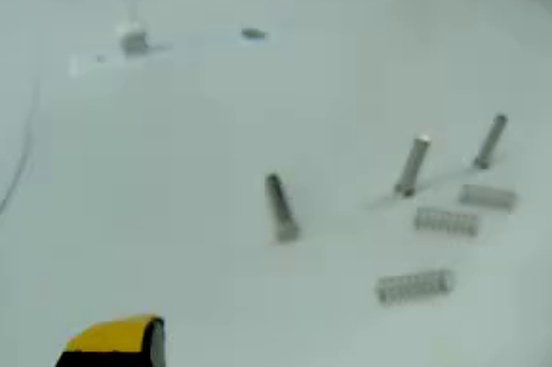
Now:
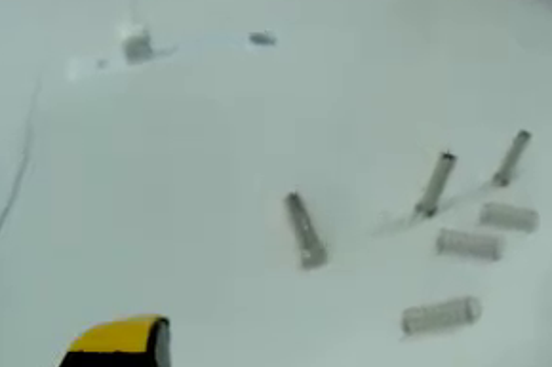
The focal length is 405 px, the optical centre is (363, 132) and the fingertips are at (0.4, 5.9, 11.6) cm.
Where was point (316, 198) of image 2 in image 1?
[294, 178]
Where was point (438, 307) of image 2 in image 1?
[413, 277]
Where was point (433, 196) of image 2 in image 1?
[410, 177]
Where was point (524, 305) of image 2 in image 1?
[503, 281]
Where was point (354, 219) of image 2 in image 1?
[333, 199]
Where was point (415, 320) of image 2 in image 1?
[391, 289]
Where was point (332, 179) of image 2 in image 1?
[313, 163]
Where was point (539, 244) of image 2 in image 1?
[519, 223]
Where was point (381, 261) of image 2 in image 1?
[358, 236]
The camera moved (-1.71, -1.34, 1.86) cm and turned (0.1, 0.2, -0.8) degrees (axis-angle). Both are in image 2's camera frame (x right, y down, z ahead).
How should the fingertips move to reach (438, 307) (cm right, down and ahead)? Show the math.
Match in image 1: (413, 277)
Lens distortion: too large to triangulate
Depth: about 24.4 cm
Right of the camera: about 4.9 cm
Down from the camera: about 11.4 cm
Offset = (right, down, depth) - fingertips = (4.9, 11.4, 24.4) - (0.4, 5.9, 11.6) = (4.5, 5.5, 12.8) cm
Between the fingers? no
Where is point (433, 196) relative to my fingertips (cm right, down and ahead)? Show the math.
Match in image 1: (410, 177)
Lens distortion: small
Without the rotation = (410, 177) rotated by (-0.1, -0.2, 0.8) degrees = (408, 178)
Parallax in x = 408 - 433 = -25 px
Pixels from centre = 408 - 363 = 45 px
Depth = (focal length * move right - pixels from centre * move ahead) / parallax = (405 * (-1.71) - 45 * 1.86) / (-25) = (-692.55 - 83.7) / (-25) = -776.25 / (-25) = 31.1 cm
Right of the camera = (x - centre x) * depth / focal length = (433 - 363) * 31.1 / 405 = 5.4 cm
Down from the camera = (y - centre y) * depth / focal length = (196 - 132) * 31.1 / 405 = 4.9 cm
Offset = (right, down, depth) - fingertips = (5.4, 4.9, 31.1) - (0.4, 5.9, 11.6) = (5.0, -1.0, 19.5) cm
Between the fingers? no
